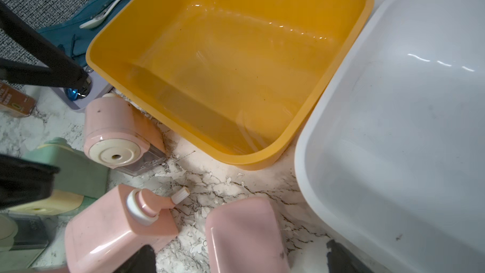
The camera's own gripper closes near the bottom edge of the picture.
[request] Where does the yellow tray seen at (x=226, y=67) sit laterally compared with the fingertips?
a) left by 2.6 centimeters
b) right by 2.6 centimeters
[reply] a
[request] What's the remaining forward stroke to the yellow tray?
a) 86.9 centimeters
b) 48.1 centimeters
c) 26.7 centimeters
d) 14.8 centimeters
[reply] c
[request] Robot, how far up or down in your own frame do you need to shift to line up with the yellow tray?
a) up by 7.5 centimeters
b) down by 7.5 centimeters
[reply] a
